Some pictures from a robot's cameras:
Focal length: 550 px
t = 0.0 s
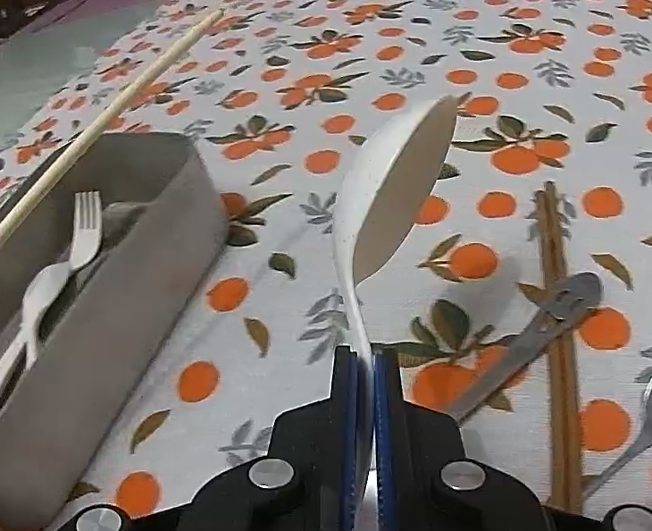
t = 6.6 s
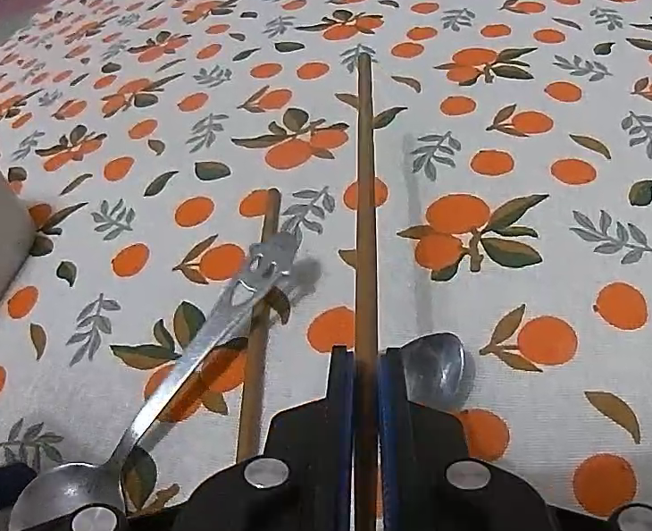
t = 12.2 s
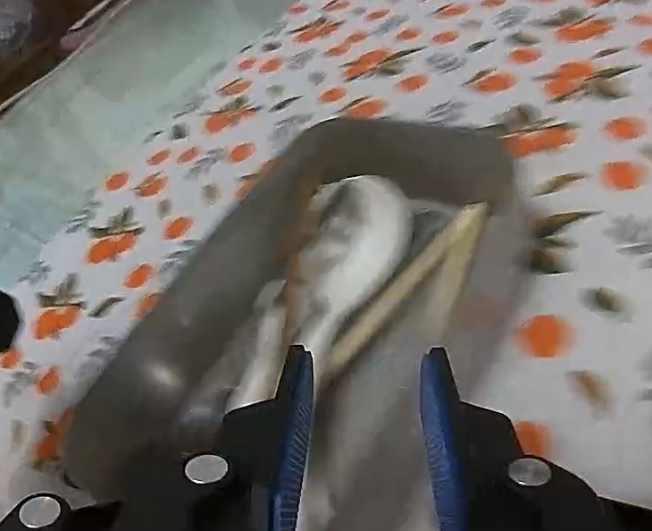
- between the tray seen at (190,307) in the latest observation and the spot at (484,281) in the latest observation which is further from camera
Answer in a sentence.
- Of the tray seen at (190,307) in the latest observation and the spot at (484,281) in the latest observation, the more distant from the viewpoint is the tray seen at (190,307) in the latest observation.
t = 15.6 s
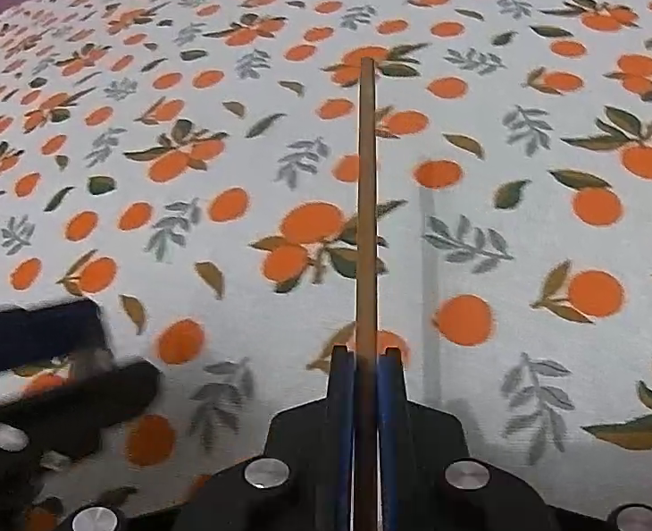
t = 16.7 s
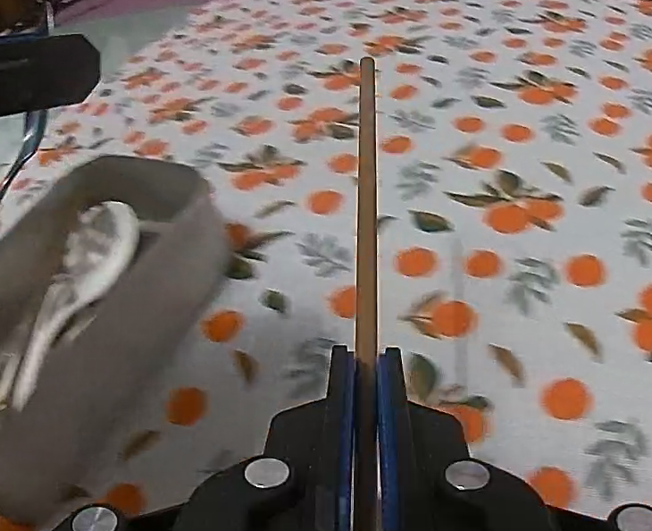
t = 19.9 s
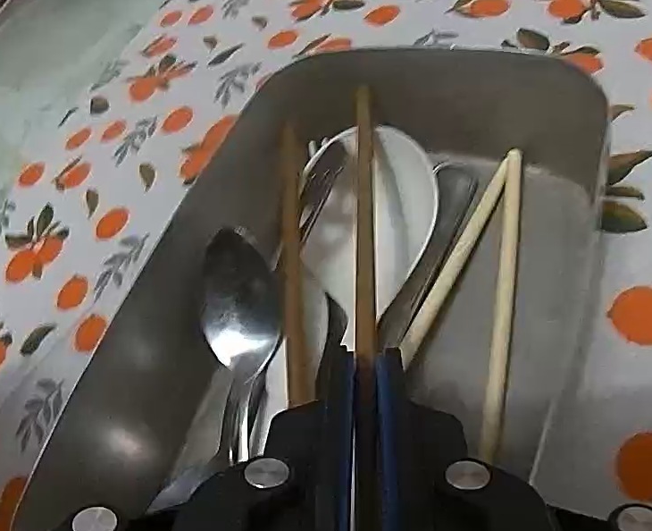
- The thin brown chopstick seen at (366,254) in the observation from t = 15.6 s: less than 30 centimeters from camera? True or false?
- true
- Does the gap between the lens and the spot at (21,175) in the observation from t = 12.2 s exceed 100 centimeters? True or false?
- false
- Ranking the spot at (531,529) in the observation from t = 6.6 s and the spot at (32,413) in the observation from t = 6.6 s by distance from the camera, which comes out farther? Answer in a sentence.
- Comparing how far the spot at (531,529) in the observation from t = 6.6 s and the spot at (32,413) in the observation from t = 6.6 s are from the camera, the farther is the spot at (32,413) in the observation from t = 6.6 s.
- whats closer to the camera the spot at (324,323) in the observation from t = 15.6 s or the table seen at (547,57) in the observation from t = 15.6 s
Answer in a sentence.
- Of the spot at (324,323) in the observation from t = 15.6 s and the table seen at (547,57) in the observation from t = 15.6 s, the lower depth value goes to the spot at (324,323) in the observation from t = 15.6 s.
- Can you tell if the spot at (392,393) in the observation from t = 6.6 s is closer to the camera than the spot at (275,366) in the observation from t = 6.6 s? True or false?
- true
